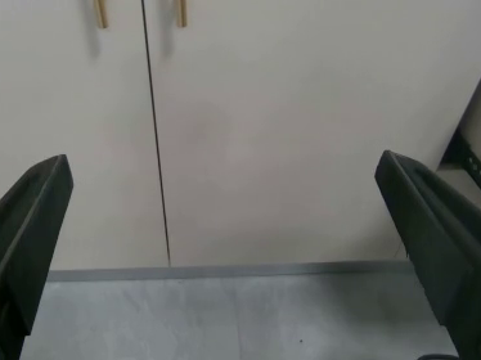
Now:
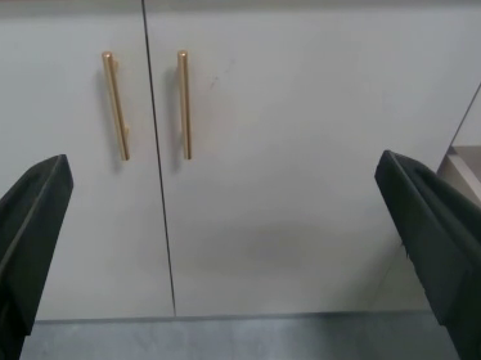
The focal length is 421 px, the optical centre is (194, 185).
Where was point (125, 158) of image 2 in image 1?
[102, 26]
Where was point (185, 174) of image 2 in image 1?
[179, 55]
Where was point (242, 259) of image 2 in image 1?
[247, 186]
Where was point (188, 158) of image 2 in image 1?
[182, 27]
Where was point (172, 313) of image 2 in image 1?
[167, 263]
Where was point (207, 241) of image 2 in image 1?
[206, 160]
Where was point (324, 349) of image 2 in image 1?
[340, 307]
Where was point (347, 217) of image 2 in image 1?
[373, 129]
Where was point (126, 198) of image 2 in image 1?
[107, 96]
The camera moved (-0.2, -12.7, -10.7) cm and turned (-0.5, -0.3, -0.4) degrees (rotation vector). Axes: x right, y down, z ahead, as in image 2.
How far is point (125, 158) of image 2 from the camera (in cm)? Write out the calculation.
Match in image 1: (102, 26)
Lens distortion: small
With the camera's turn undone = (102, 26) rotated by (0.5, 0.3, 0.4) degrees = (105, 21)
Shift in y = 21 − 158 = -137 px
Pixels from centre = 21 − 185 = -164 px
Depth = (focal length × move down − pixels from centre × move ahead) / shift = (421 × (-12.7) − (-164) × (-10.7)) / (-137) = (-5346.7 − 1754.8) / (-137) = -7101.5 / (-137) = 51.8 cm
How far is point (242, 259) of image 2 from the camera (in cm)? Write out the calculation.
Match in image 1: (247, 186)
Lens distortion: small
With the camera's turn undone = (247, 186) rotated by (0.5, 0.3, 0.4) degrees = (249, 183)
Shift in y = 183 − 259 = -76 px
Pixels from centre = 183 − 185 = -2 px
Depth = (focal length × move down − pixels from centre × move ahead) / shift = (421 × (-12.7) − (-2) × (-10.7)) / (-76) = (-5346.7 − 21.4) / (-76) = -5368.1 / (-76) = 70.6 cm
